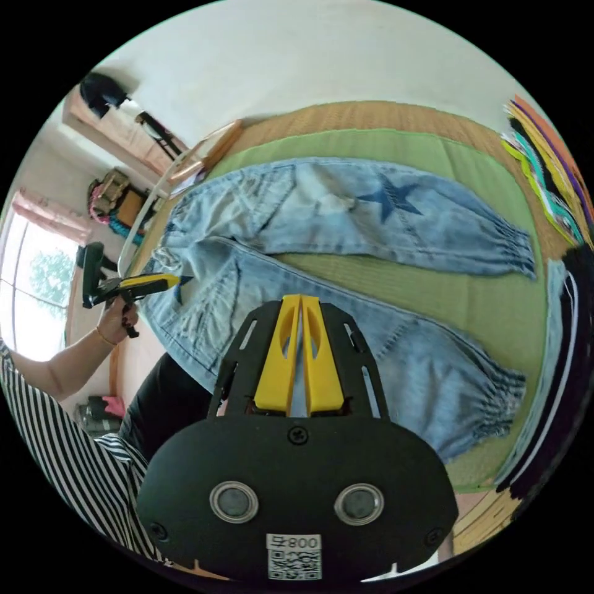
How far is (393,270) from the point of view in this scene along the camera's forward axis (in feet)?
0.788

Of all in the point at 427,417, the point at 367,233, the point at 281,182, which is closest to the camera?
the point at 427,417

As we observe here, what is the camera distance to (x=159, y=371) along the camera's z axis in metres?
0.375

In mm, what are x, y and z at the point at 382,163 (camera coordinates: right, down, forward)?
(178, -297, 280)

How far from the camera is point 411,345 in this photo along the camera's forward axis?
0.209 metres

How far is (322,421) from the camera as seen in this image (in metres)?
0.048

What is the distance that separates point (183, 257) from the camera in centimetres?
40.6

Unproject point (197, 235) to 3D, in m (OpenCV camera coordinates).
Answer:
(-0.311, -0.201, 0.455)

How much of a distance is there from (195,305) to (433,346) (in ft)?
1.535

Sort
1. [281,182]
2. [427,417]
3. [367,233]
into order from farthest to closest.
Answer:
[281,182], [367,233], [427,417]

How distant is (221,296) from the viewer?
34.9cm

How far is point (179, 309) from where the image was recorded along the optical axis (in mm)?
386

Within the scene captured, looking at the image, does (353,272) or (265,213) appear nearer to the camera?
(353,272)

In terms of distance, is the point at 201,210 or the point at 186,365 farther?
the point at 201,210

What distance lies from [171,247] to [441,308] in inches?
29.70

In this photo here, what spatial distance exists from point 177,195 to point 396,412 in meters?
1.129

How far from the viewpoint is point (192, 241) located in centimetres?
45.7

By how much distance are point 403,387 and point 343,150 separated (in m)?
0.512

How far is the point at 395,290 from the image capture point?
0.768 ft

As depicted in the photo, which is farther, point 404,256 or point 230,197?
point 230,197

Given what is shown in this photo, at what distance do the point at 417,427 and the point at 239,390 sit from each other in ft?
0.873

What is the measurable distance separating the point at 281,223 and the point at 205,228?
274 millimetres

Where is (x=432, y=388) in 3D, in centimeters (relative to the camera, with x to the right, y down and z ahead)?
(18.5, 12.1, 18.2)
